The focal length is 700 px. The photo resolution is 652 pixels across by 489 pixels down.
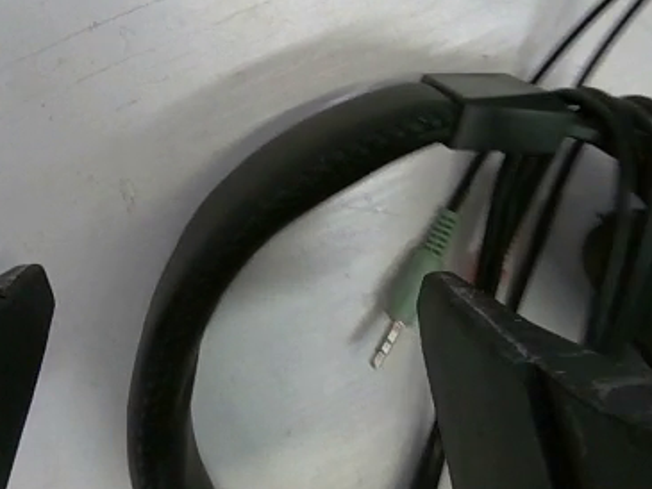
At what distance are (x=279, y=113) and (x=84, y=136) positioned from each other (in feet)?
0.158

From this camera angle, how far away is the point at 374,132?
0.144 meters

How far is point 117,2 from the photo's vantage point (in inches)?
6.08

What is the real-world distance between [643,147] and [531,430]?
0.099m

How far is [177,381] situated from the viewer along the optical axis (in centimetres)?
15.6

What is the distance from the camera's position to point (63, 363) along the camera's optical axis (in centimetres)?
18.0

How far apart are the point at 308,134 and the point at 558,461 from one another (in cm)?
8.8

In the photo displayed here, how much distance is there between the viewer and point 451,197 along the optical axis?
196 millimetres

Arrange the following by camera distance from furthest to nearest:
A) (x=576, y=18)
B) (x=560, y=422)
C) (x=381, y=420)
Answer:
(x=381, y=420) > (x=576, y=18) > (x=560, y=422)

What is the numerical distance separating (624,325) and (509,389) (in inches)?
3.22

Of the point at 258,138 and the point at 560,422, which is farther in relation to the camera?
the point at 258,138

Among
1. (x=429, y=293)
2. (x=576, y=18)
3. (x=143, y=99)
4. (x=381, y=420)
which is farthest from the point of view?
(x=381, y=420)

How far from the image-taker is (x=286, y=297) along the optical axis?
0.630 feet

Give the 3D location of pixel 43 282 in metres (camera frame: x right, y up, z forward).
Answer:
(-0.066, -0.009, 0.160)

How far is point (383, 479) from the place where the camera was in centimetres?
22.2

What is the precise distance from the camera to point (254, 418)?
20.2 centimetres

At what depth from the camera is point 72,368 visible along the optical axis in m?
0.181

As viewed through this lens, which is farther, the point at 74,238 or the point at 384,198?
the point at 384,198

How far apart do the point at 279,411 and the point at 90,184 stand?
85 mm

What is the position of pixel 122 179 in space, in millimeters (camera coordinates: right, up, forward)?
(-50, 16, 169)

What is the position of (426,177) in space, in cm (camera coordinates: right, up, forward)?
(2.7, 1.8, 19.2)

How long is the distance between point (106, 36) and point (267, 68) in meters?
0.039

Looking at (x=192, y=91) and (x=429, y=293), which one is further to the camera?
(x=192, y=91)
